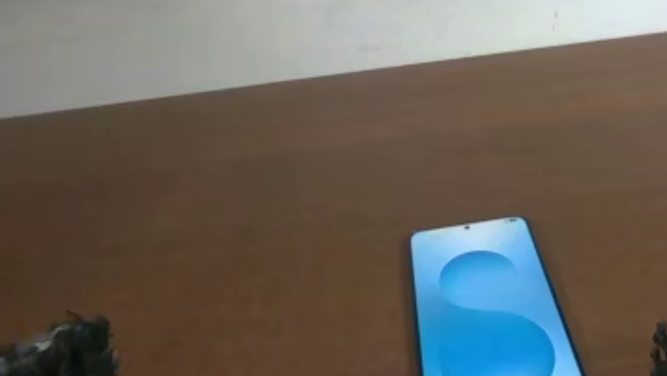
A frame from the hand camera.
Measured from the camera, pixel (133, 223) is 0.462 m away.
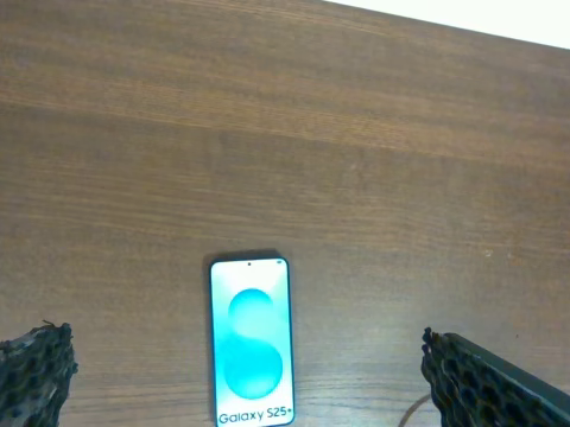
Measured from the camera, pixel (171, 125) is 0.354 m away.
